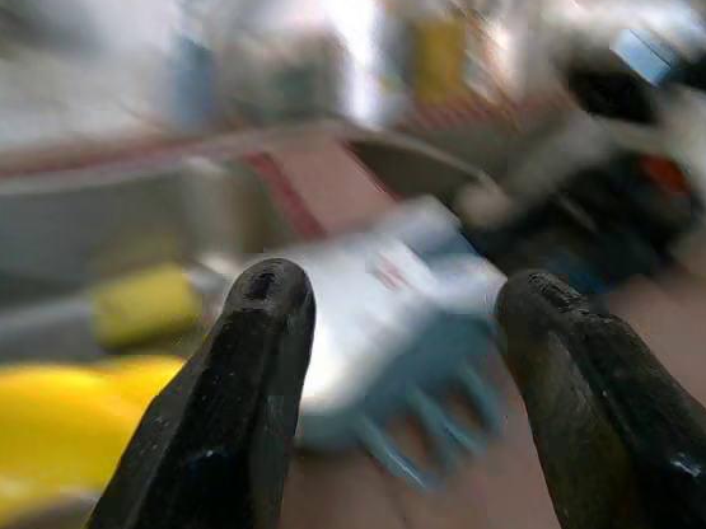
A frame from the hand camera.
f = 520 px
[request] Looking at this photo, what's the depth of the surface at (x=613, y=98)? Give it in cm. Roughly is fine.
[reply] Roughly 18 cm.
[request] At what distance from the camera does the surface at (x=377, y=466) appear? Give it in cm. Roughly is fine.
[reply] It's 21 cm away.
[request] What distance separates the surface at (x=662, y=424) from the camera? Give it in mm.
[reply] Its depth is about 60 mm.
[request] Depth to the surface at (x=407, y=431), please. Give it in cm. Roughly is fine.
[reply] Its depth is about 22 cm.
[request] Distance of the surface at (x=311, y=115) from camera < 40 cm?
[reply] nope
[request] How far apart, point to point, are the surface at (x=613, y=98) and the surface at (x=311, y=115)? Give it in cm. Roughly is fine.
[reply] Looks like 36 cm.
